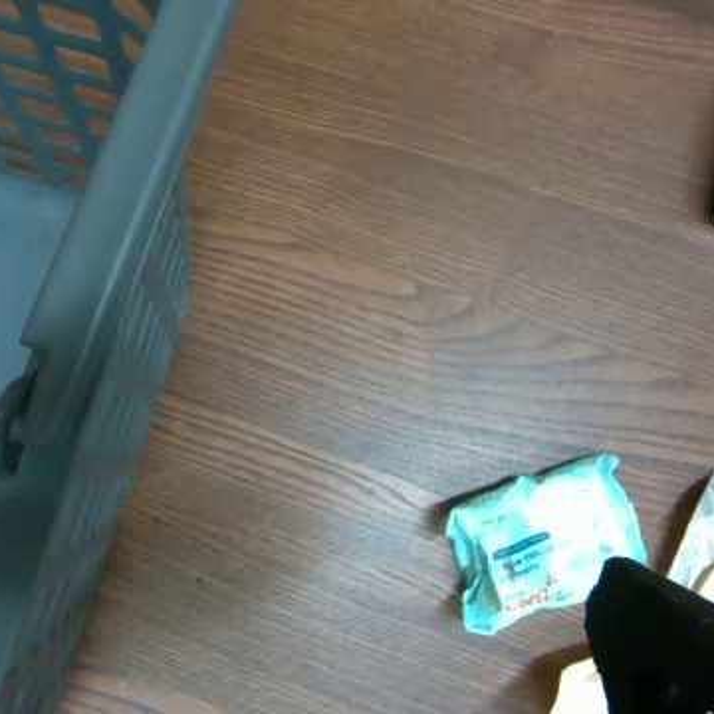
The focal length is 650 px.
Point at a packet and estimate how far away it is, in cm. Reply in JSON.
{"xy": [538, 532], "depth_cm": 36.6}
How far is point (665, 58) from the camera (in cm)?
44.4
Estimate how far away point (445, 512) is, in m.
0.392
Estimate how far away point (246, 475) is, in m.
0.397
